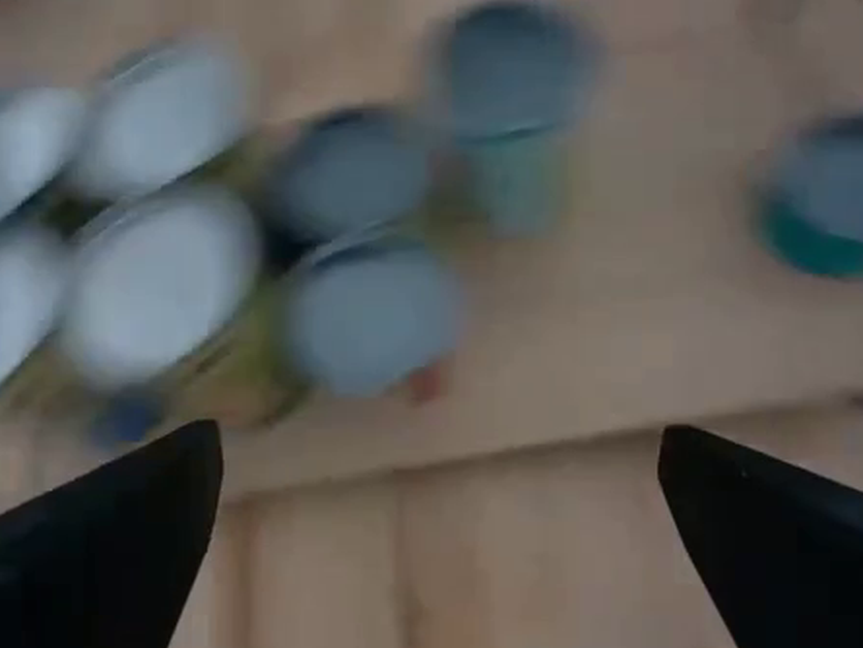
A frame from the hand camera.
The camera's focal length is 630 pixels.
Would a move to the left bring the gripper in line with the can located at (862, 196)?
No.
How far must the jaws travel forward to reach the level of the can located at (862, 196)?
17.5 cm.
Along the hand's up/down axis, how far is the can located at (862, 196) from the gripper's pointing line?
Up: 2.6 cm.
